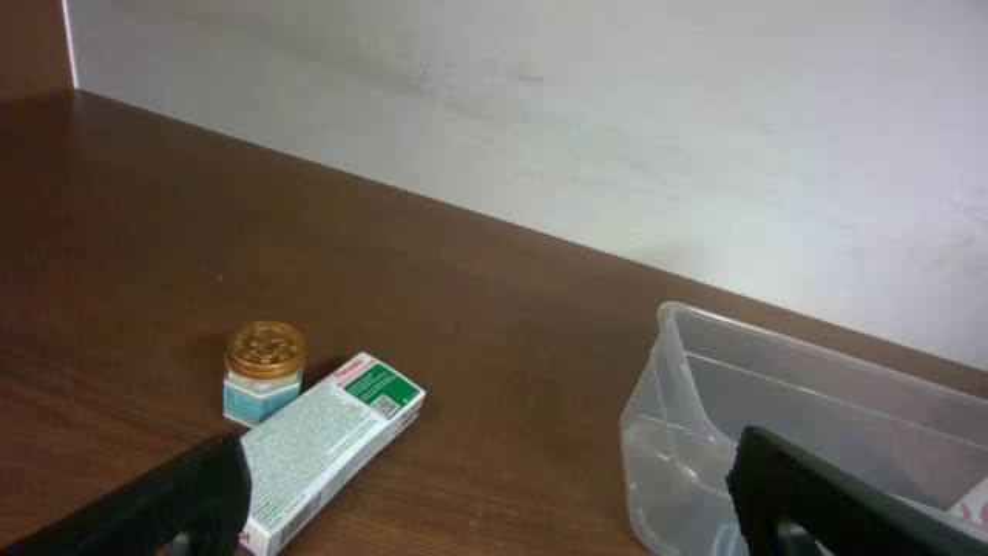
so is the box at (311, 447) left of the tool tip or what
A: No B: Yes
B

so is the gold lid at (266, 348) left of the tool tip or what
A: Yes B: No
A

how much further forward from the jaw tips to the gold lid at (266, 348)
A: 908 mm B: 275 mm C: 500 mm D: 151 mm
D

Give the depth of the box at (311, 447) relative to the camera.
A: 158 mm B: 248 mm
B

